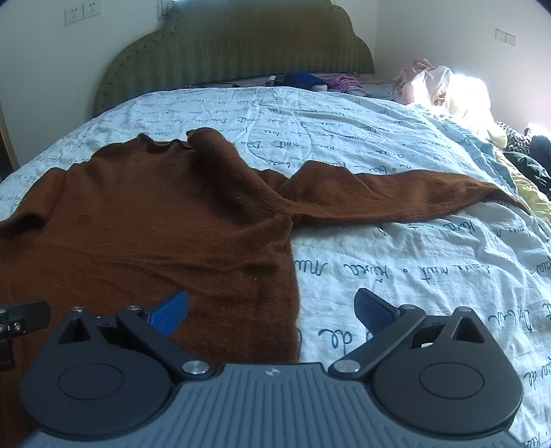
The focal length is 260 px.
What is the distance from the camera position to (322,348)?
157 mm

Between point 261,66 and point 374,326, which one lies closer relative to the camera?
point 374,326

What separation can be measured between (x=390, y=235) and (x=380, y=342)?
20.0 cm

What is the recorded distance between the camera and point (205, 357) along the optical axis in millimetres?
145

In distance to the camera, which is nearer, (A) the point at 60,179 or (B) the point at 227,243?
(B) the point at 227,243

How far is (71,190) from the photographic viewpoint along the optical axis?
30.4 cm

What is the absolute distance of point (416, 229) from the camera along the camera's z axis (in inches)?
9.37

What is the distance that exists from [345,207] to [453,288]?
14.0 cm

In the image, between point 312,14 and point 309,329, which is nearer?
point 309,329

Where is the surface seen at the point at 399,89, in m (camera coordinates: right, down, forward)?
(0.582, -0.643, 0.940)

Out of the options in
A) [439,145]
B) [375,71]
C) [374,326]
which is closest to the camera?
[374,326]

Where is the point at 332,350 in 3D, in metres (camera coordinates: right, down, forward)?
(0.041, 0.080, 0.156)

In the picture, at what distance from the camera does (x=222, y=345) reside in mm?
152

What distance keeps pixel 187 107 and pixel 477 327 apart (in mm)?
687

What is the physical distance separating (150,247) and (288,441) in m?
0.220

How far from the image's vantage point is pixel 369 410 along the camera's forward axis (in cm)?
4.0

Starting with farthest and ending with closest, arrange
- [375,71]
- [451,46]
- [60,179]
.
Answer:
[375,71], [451,46], [60,179]

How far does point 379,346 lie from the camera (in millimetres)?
64

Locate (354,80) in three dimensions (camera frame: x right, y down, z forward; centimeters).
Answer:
(38.9, -70.9, 102.4)

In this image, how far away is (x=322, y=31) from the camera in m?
1.325

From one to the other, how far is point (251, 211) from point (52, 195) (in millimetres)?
295

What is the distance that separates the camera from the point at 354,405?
0.043 metres

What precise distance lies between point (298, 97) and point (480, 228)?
0.546 metres
